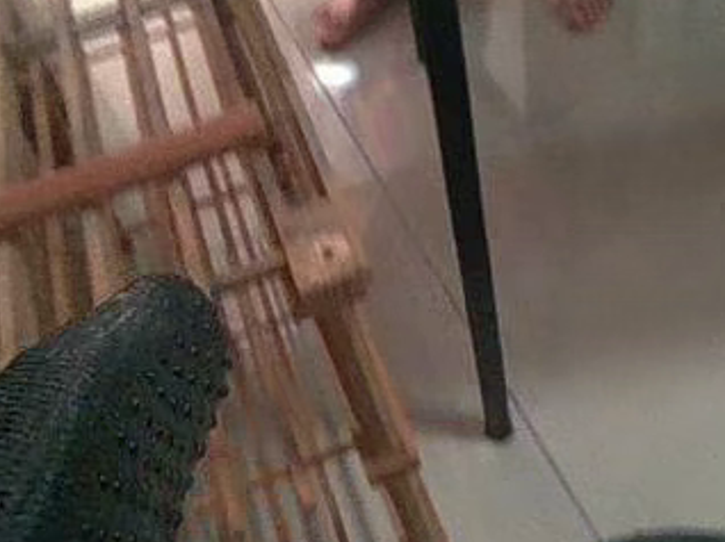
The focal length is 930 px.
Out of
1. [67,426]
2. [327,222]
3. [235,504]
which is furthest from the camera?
[235,504]

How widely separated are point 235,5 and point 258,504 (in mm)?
454

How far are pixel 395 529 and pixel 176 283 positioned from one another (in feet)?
2.452

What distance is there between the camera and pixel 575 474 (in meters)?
0.807

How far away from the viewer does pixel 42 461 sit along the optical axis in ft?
0.222

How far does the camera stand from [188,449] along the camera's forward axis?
0.310 ft

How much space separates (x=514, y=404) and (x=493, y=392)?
3.40 inches

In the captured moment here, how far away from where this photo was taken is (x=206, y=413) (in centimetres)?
10.0

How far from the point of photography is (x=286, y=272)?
0.435 meters

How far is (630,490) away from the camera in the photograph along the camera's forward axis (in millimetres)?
789

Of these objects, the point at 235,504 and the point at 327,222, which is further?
the point at 235,504

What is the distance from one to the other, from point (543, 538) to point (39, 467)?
30.08 inches

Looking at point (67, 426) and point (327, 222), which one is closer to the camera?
point (67, 426)

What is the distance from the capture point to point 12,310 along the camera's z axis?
0.436 m

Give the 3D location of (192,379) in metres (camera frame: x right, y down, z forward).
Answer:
(-0.017, 0.011, 0.096)

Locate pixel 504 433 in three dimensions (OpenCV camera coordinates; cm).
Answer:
(12.8, 14.7, 83.2)

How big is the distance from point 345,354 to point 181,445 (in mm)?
398

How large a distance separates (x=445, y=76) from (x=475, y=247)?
0.155m

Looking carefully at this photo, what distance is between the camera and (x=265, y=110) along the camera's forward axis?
1.585 ft

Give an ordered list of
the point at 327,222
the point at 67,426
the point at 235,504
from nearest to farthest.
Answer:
the point at 67,426 → the point at 327,222 → the point at 235,504

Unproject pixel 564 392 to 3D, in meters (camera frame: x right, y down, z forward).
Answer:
(0.187, 0.114, 0.856)

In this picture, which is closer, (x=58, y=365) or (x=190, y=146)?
(x=58, y=365)

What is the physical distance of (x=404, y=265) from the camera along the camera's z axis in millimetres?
979
